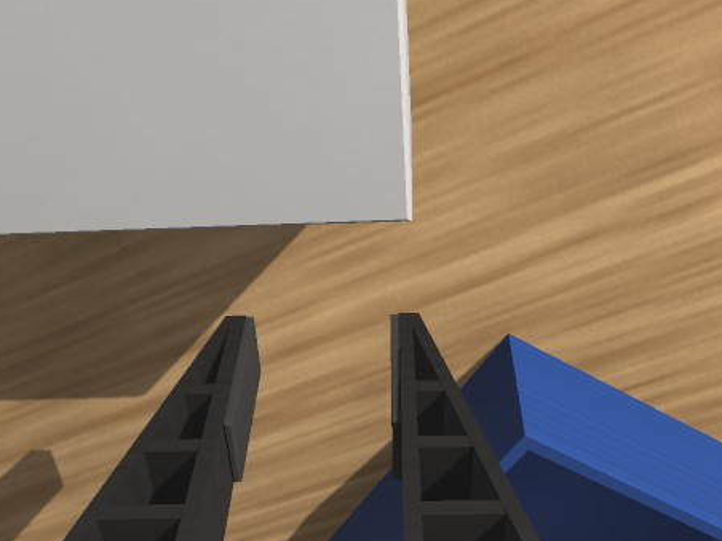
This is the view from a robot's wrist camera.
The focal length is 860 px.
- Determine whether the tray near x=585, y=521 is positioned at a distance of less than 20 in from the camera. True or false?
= True.
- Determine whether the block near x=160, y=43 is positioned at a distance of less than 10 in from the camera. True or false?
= True.
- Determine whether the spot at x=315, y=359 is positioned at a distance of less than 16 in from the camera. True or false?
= True.
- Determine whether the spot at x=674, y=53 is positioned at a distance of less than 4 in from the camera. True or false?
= False.
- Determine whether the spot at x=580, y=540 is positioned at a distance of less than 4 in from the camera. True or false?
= False.
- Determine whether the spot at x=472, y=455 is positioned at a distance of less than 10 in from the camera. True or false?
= True.
